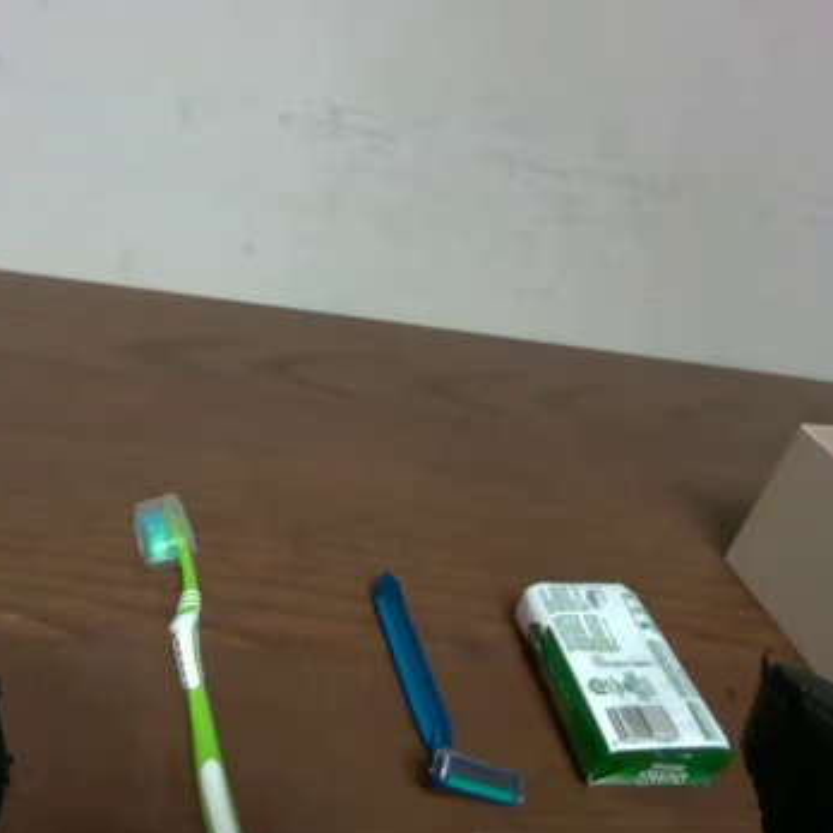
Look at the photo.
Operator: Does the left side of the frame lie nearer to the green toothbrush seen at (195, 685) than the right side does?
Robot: Yes.
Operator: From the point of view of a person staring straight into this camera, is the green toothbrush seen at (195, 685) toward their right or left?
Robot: Right.
